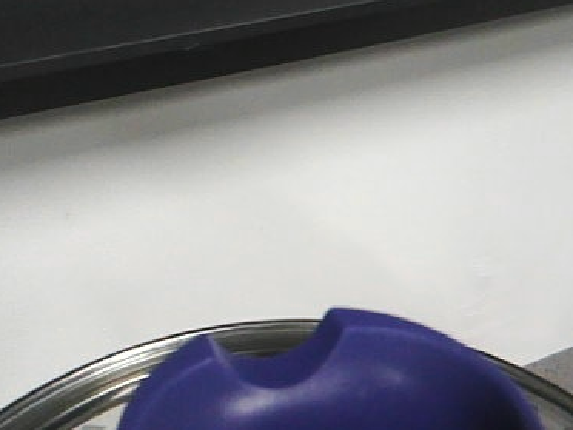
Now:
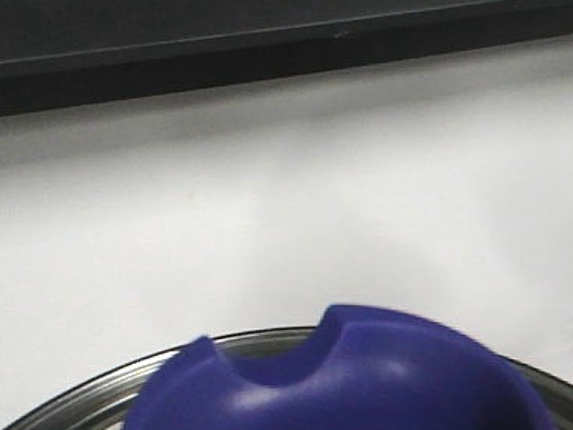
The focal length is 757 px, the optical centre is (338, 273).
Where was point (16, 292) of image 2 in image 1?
out of view
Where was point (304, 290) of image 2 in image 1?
[198, 301]
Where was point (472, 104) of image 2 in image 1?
[348, 105]
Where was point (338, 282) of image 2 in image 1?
[232, 290]
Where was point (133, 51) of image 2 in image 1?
out of view
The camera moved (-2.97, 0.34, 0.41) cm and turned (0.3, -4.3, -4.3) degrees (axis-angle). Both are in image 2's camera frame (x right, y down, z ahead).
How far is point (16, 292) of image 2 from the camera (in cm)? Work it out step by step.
Same point in image 1: out of view, so can't triangulate
Depth by eye ≈ 38.2 cm
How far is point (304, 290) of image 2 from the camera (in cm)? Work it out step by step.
Same point in image 1: (198, 301)
Lens distortion: small
Without the rotation = (198, 301) rotated by (-0.3, 4.3, 4.3) degrees = (254, 296)
Shift in x = 254 - 304 = -50 px
Pixels from centre = 254 - 338 = -84 px
Depth = (focal length × move right - pixels from centre × move ahead) / shift = (757 × (-2.97) - (-84) × 0.41) / (-50) = (-2248.29 - (-34.44)) / (-50) = -2213.85 / (-50) = 44.3 cm
